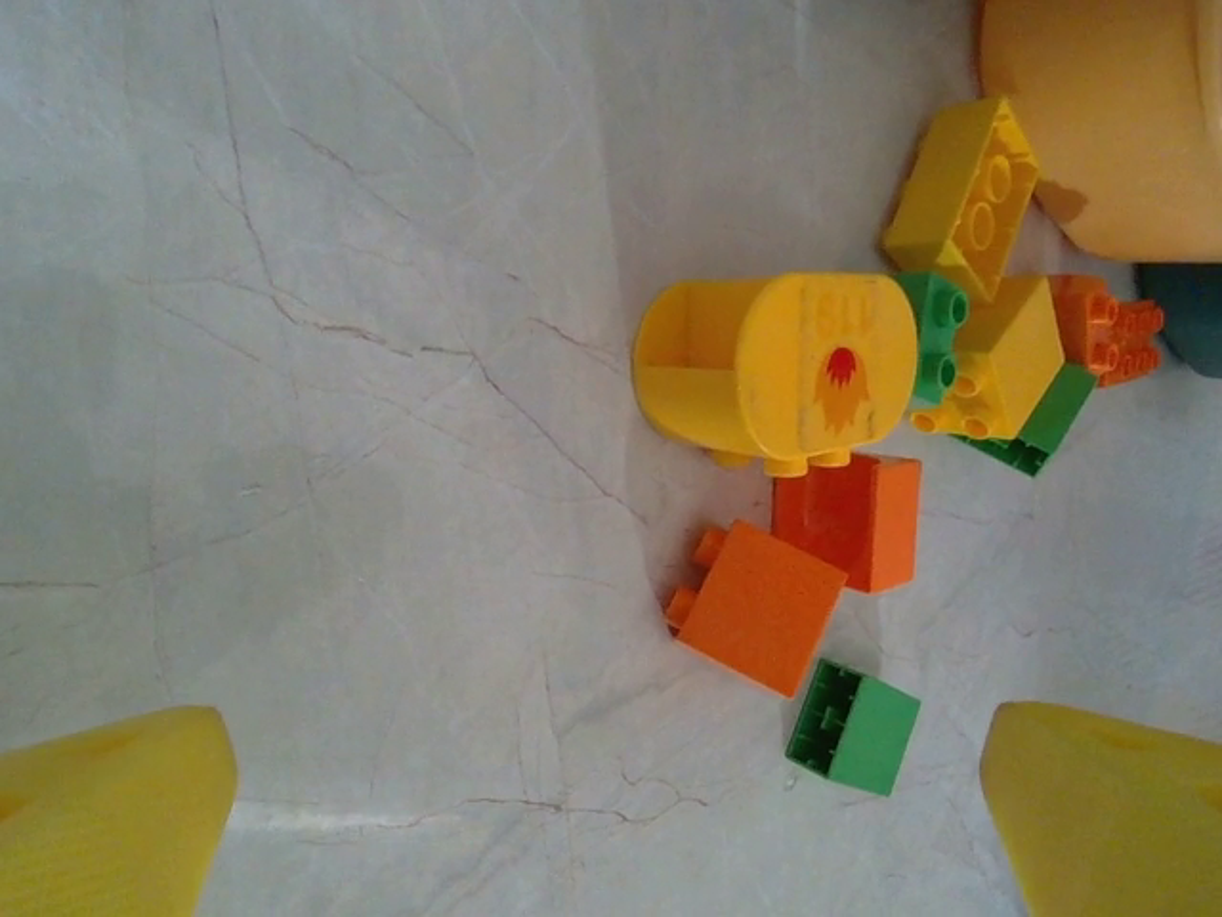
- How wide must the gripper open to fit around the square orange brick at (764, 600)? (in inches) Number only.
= 1.1
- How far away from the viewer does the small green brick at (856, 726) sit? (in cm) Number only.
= 21.4
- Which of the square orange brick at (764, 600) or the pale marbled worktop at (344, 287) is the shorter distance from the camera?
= pale marbled worktop
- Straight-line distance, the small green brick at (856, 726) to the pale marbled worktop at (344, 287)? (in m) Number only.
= 0.180
